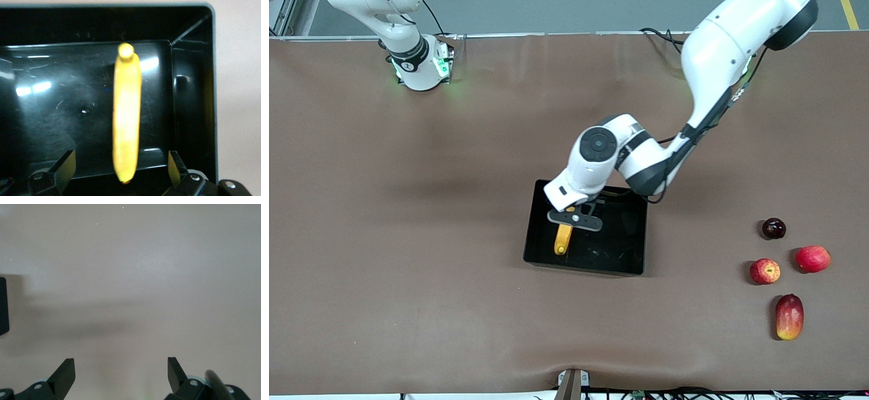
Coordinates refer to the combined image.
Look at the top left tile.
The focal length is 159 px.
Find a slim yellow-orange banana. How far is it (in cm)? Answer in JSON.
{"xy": [127, 114], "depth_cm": 22.5}
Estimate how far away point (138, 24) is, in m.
0.199
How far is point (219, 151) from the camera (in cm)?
29.6
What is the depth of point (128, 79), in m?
0.209
